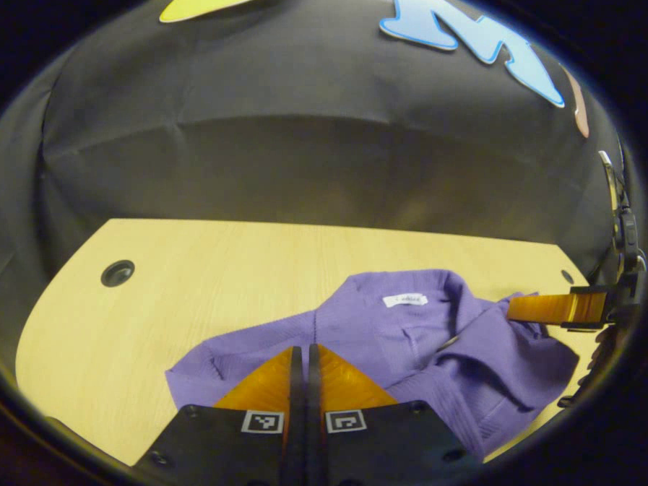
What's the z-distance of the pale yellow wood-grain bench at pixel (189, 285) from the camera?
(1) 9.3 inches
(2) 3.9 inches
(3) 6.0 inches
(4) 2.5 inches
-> 1
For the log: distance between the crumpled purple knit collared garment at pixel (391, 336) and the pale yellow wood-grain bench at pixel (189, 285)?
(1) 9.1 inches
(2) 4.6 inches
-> 1
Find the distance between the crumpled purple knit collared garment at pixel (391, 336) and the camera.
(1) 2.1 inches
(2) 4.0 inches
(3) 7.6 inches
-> 3
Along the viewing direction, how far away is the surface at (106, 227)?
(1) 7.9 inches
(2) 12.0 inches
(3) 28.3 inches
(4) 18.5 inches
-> 2
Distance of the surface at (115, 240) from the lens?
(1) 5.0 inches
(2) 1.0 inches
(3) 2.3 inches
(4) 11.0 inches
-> 4
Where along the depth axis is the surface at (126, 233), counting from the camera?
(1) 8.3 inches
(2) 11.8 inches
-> 2
